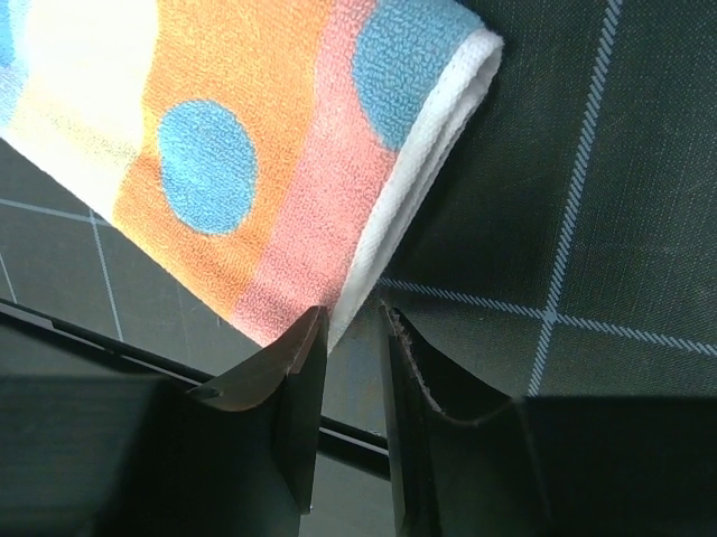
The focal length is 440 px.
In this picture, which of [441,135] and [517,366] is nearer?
[441,135]

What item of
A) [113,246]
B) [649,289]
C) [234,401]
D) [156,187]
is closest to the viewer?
[234,401]

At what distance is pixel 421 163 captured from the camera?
4.67 inches

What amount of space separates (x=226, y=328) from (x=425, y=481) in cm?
15.5

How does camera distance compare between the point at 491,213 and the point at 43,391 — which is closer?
the point at 43,391

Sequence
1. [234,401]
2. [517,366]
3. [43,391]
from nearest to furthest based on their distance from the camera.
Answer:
[43,391] < [234,401] < [517,366]

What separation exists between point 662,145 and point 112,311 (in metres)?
0.254

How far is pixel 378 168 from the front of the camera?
0.408 feet

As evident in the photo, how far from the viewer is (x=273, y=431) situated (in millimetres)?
65

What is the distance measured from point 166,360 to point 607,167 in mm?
221

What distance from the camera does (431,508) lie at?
0.221ft

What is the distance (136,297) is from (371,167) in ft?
0.524

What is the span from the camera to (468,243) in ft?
0.442

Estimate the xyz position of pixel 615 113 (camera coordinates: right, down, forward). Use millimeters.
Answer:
(62, -38, 106)

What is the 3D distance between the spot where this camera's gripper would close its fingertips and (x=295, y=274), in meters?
0.025

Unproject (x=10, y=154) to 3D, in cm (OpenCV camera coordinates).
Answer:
(-18.6, -6.0, 23.1)

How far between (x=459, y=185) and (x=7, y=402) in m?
0.117

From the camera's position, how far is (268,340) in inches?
6.36

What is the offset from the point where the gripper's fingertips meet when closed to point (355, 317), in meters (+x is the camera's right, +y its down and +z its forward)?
(0.001, 0.000, 0.015)

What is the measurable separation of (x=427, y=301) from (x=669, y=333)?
0.069 meters

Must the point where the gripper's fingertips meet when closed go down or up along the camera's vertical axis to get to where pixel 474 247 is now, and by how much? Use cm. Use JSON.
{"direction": "up", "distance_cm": 2.4}

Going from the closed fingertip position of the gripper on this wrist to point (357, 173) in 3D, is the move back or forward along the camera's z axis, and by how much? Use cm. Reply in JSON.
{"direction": "back", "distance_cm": 2.1}

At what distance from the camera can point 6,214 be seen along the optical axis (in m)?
0.254

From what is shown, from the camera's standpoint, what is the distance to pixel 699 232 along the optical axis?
0.350 feet

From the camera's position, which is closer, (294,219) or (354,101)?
(354,101)

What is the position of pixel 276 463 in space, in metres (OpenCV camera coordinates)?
(-0.013, 0.030, 0.067)

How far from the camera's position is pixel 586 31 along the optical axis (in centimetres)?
10.3
